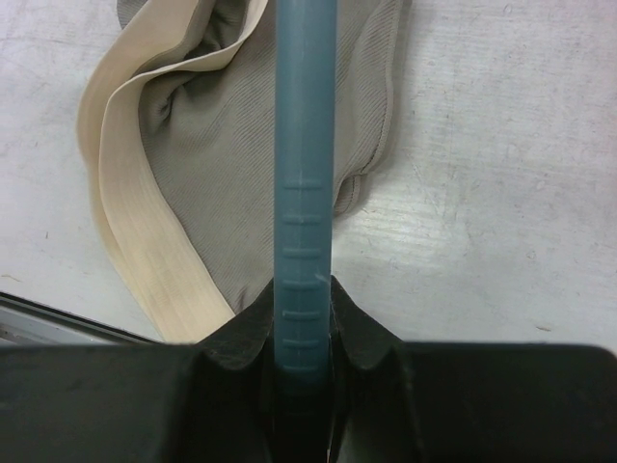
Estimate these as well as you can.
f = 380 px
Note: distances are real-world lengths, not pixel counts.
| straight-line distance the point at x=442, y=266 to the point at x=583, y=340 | 7 cm |
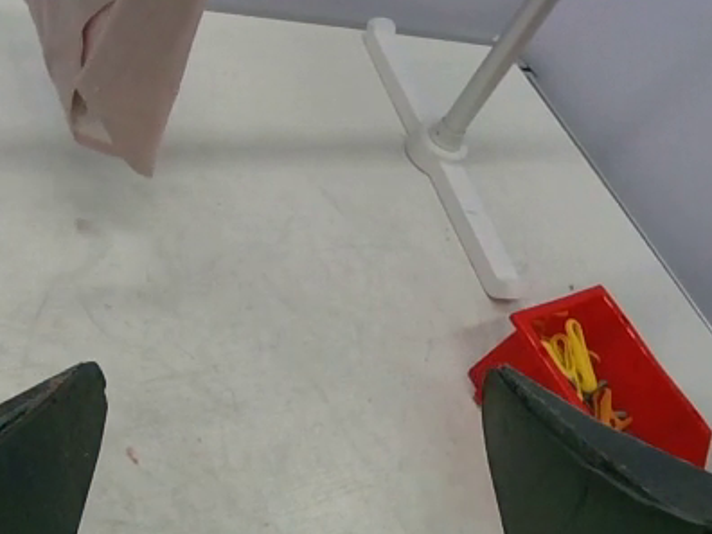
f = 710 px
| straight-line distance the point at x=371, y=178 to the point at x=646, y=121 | 43 cm |
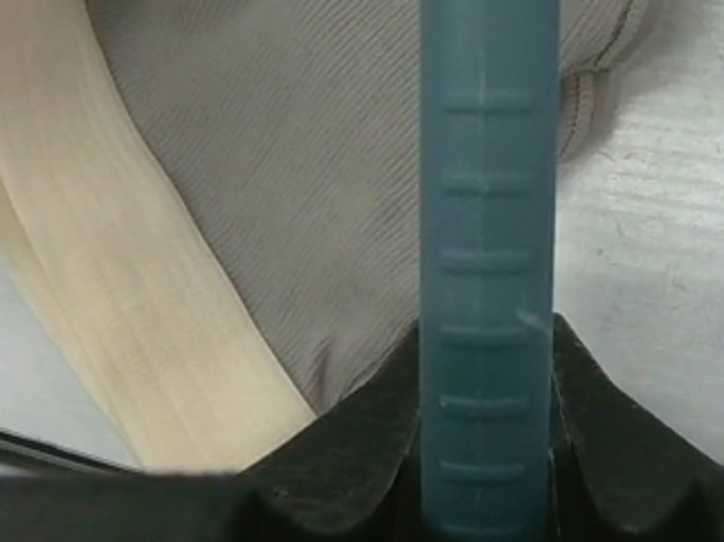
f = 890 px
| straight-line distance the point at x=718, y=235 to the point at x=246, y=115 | 11 cm |
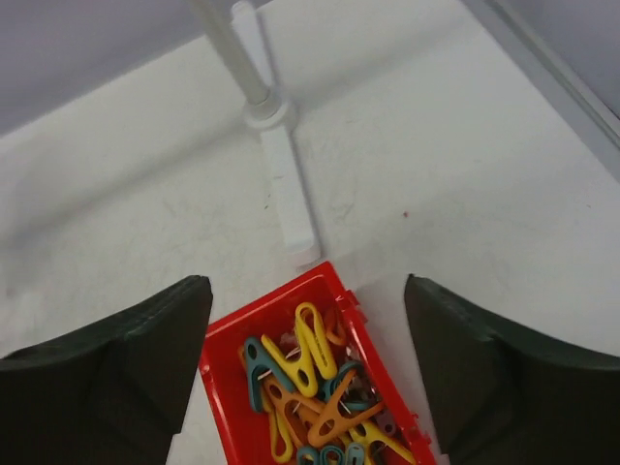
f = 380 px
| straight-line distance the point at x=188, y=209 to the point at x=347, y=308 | 24 cm |
